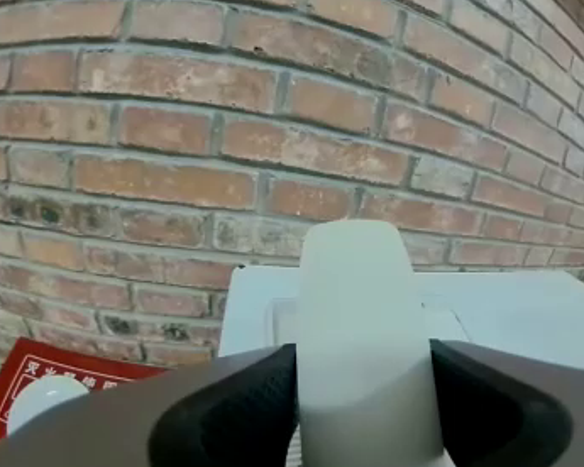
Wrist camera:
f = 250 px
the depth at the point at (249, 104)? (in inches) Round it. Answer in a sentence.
The camera sees the point at (249, 104) at a depth of 10 inches.
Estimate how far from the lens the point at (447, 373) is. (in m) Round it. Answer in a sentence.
Along the camera's viewing axis, the point at (447, 373) is 0.07 meters out.
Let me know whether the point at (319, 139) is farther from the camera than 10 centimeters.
yes
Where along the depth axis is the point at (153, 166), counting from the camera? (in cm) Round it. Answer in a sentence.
The z-distance from the camera to the point at (153, 166) is 28 centimeters.
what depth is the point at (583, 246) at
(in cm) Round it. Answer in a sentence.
The z-distance from the camera to the point at (583, 246) is 42 centimeters.
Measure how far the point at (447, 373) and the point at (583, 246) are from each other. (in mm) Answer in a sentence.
The Euclidean distance from the point at (447, 373) to the point at (583, 246) measures 828 millimeters.
